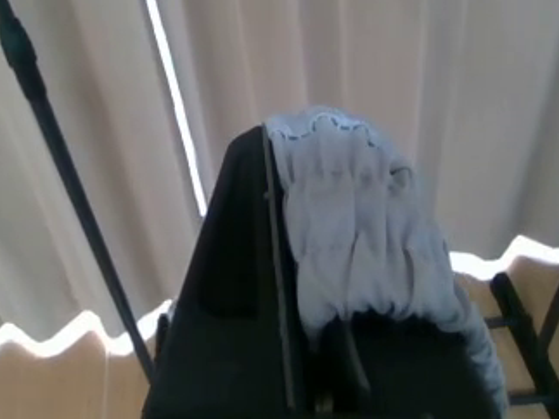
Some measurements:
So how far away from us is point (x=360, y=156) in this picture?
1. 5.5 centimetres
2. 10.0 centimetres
2
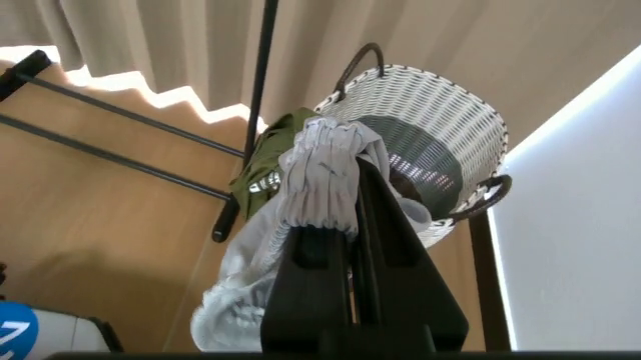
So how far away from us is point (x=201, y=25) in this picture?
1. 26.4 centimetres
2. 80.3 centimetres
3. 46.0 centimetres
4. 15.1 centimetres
2
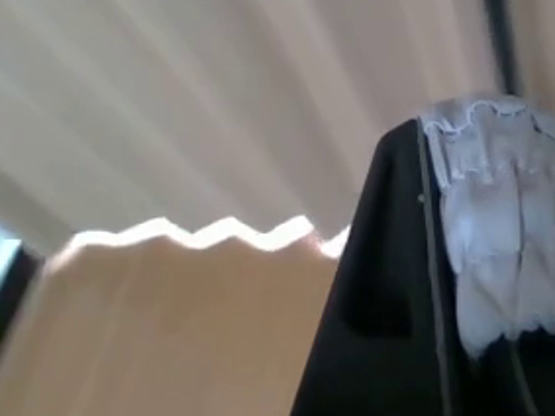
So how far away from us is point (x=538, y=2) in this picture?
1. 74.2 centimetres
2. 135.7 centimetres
1
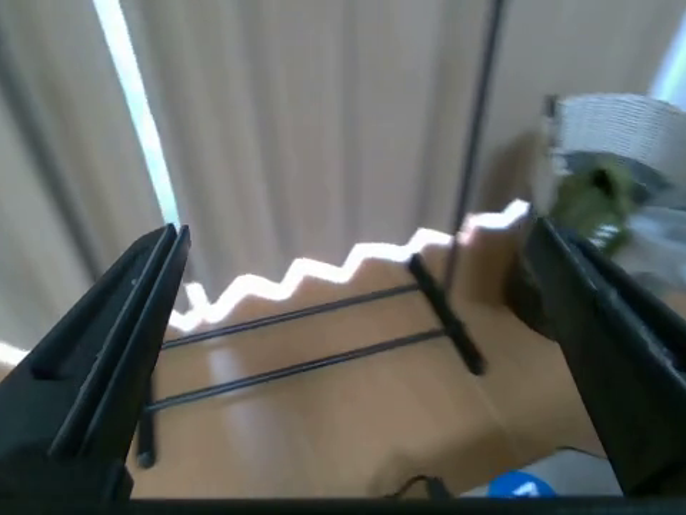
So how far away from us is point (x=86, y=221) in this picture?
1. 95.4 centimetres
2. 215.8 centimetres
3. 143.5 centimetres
1
